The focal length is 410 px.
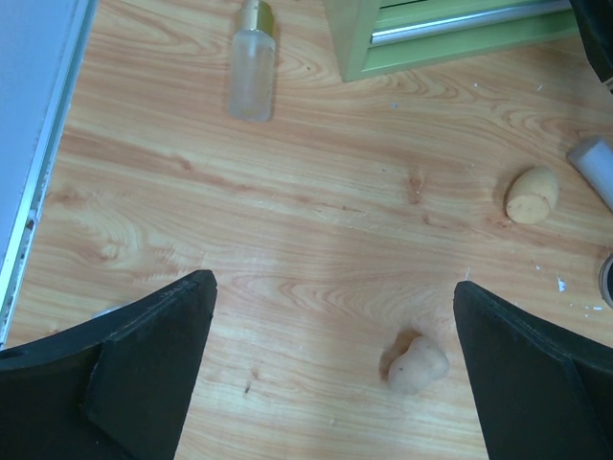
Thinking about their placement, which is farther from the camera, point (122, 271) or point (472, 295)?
point (122, 271)

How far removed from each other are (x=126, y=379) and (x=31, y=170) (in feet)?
1.219

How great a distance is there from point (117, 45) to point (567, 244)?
459mm

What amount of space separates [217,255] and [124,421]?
28.9cm

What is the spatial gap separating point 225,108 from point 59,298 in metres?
0.222

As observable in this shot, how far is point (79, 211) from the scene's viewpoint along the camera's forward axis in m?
0.380

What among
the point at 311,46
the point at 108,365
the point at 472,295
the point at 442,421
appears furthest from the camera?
the point at 311,46

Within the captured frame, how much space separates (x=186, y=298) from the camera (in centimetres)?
12.5

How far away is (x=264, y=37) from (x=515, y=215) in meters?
0.271

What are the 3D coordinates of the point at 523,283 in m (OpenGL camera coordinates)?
(0.204, -0.050, -0.372)

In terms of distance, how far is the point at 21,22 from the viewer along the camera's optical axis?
0.364m

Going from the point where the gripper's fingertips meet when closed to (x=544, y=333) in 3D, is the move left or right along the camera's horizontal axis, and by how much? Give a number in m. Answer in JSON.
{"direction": "right", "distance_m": 0.044}

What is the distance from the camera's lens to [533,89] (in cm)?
38.5

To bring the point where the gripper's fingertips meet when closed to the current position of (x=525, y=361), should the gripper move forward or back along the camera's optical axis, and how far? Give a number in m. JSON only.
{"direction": "back", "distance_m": 0.059}

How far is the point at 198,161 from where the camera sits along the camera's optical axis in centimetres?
38.2

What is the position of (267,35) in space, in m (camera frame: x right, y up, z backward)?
(-0.033, 0.166, -0.358)

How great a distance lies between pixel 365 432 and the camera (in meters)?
0.364

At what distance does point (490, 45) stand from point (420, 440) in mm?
364

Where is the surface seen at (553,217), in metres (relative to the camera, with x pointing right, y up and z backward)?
(0.235, 0.012, -0.377)

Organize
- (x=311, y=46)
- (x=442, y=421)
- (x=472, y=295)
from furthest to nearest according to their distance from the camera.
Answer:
(x=311, y=46), (x=442, y=421), (x=472, y=295)

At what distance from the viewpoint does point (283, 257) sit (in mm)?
376

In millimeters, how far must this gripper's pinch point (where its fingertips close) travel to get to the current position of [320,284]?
227

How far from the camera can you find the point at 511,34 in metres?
0.367

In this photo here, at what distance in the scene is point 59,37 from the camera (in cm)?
39.3

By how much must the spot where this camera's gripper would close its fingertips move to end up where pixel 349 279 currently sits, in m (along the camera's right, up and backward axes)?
(0.029, -0.025, -0.225)

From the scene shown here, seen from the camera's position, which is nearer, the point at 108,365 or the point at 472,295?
the point at 108,365

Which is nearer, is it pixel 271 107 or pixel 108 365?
pixel 108 365
